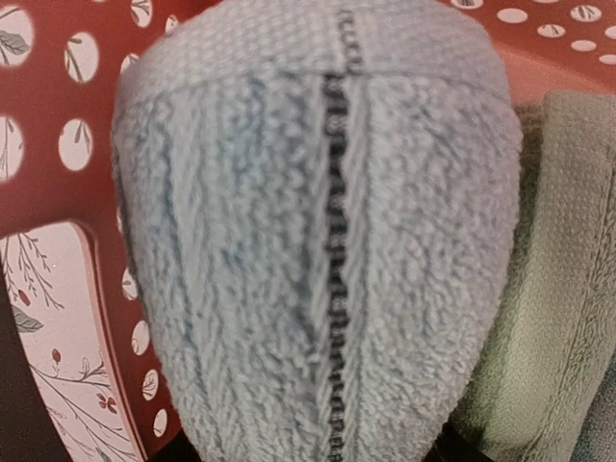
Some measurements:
To center on the green towel seen at column 558, row 269, the arm must translate right.
In the eye-in-hand camera, the up/down gap between the gripper's aim and the blue towel seen at column 318, row 241 is 6.6 cm up.
In the wrist camera image, pointing straight at the green towel seen at column 558, row 269 requires the gripper to move up.
Measured from the camera, the green towel seen at column 558, row 269 is 6.0 cm away.
